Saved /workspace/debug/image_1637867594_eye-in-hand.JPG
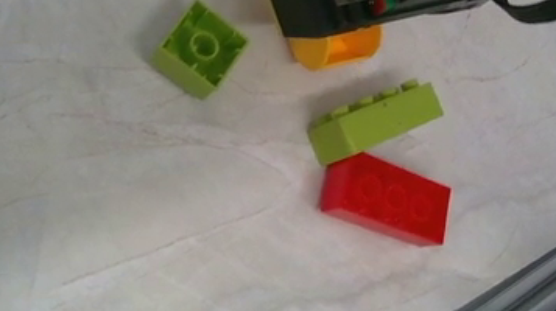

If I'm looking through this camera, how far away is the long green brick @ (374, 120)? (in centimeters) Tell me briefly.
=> The depth is 29.8 centimetres.
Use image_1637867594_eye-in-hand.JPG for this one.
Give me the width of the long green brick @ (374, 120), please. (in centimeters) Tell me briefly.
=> Looks like 2.3 centimetres.
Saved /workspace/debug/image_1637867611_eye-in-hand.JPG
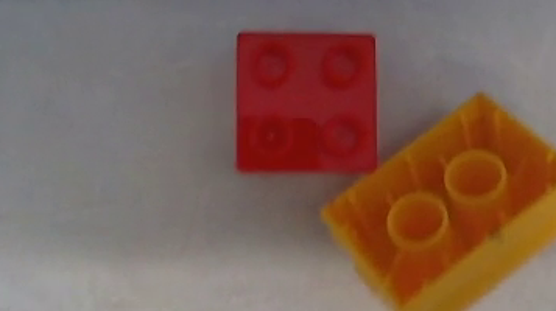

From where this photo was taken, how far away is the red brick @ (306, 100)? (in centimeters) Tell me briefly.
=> 13.7 centimetres.
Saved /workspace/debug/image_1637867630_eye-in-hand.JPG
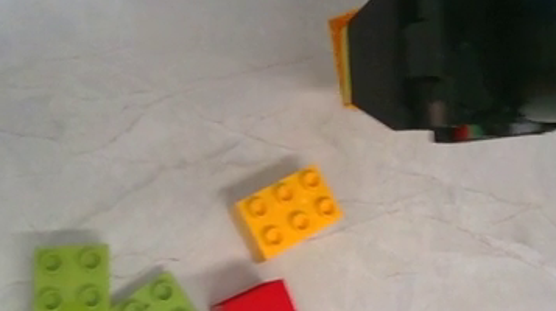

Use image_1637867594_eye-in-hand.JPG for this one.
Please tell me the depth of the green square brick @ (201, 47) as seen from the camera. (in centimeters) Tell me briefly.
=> 28.1 centimetres from the camera.
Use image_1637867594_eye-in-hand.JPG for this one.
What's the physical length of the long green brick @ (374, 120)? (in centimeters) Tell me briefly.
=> around 7.0 centimetres
